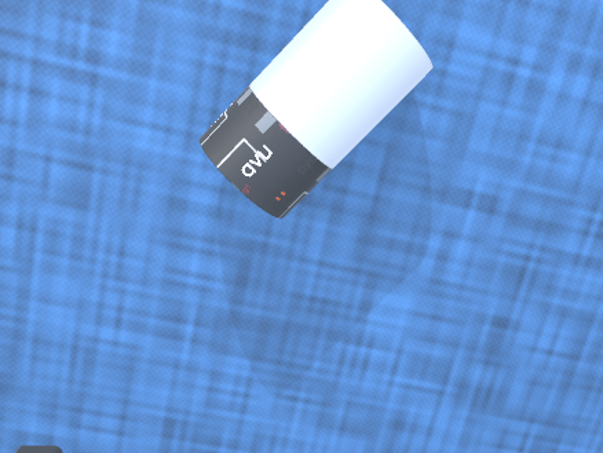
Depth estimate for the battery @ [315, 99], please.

It's roughly 0.167 metres from the lens.

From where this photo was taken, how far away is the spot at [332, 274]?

0.213 metres.

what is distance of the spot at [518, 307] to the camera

That's 0.214 metres.

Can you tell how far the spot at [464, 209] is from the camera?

Roughly 0.207 metres from the viewpoint.

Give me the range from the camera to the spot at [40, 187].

The depth is 0.207 metres.

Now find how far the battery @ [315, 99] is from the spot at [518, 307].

Around 0.106 metres.

